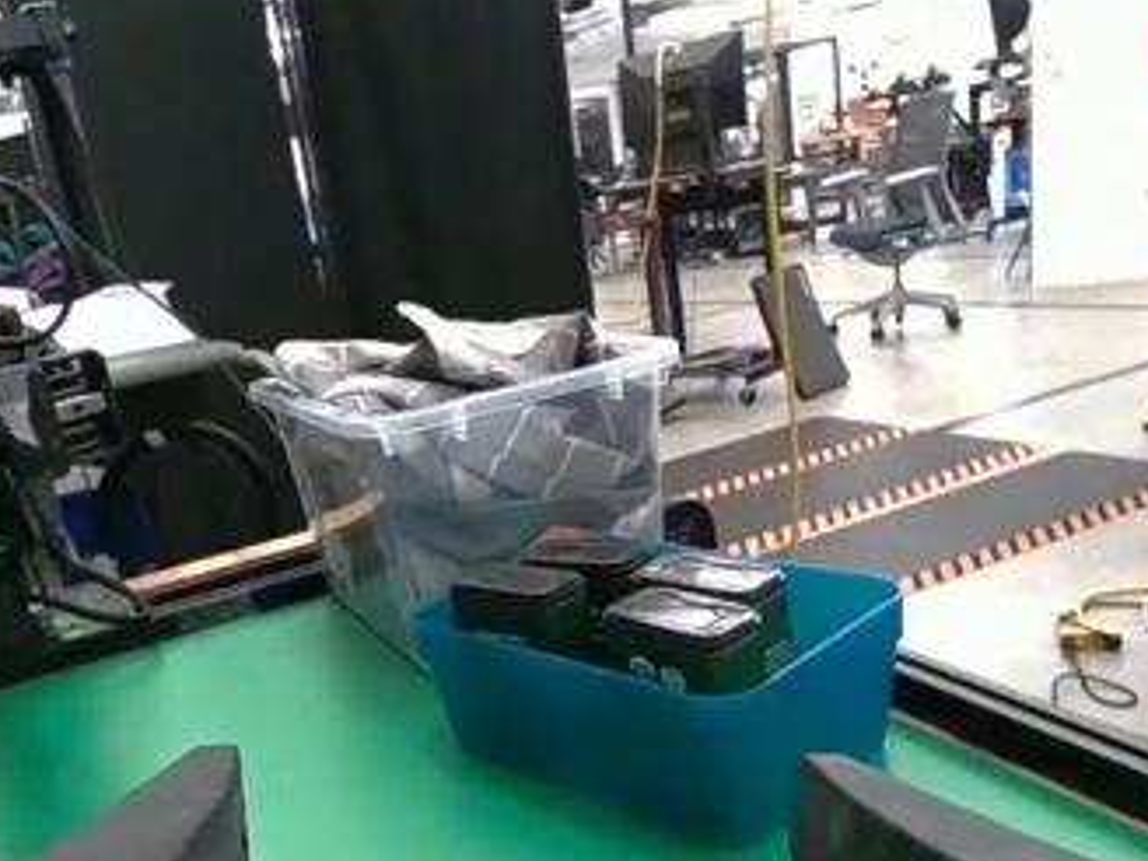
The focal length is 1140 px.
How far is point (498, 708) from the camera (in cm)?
50.2
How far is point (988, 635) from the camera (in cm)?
232.2
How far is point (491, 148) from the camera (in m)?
2.130
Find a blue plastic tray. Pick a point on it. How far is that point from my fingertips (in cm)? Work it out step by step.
Where the fingertips would meet: at (533, 796), depth ≈ 10.9 cm
Blue plastic tray: at (691, 757), depth ≈ 41.4 cm
Ahead = object depth - fingertip depth = 41.4 - 10.9 = 30.5 cm
Right of the fingertips ≈ 8.7 cm
Down from the fingertips ≈ 3.8 cm
Total distance = √(ahead² + right² + down²) = √(30.5² + 8.7² + 3.8²) = 31.9 cm
